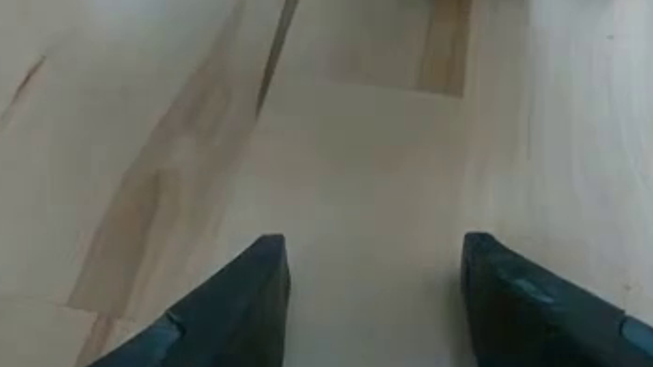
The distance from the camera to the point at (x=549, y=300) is 81 mm.
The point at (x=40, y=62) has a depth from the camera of 138 mm.
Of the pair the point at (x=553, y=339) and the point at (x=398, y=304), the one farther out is the point at (x=398, y=304).
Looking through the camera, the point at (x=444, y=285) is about 110 mm away.
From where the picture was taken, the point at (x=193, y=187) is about 120 mm away.
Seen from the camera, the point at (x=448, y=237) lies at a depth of 114 mm.
